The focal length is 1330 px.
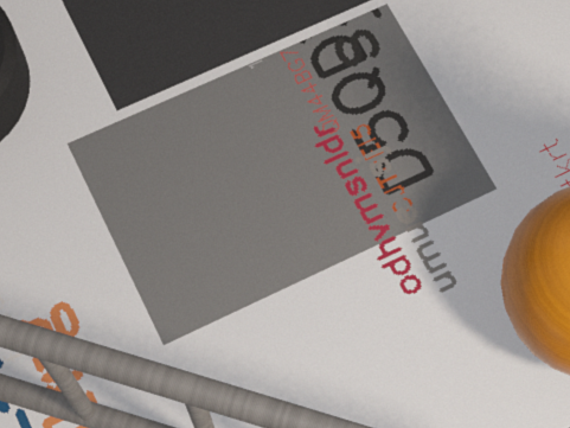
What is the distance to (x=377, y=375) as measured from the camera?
1.728ft

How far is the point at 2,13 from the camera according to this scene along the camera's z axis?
0.56 meters

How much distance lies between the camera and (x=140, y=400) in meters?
0.53

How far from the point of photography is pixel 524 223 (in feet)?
1.63

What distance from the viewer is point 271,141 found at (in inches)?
22.34

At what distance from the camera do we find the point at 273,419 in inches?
16.18
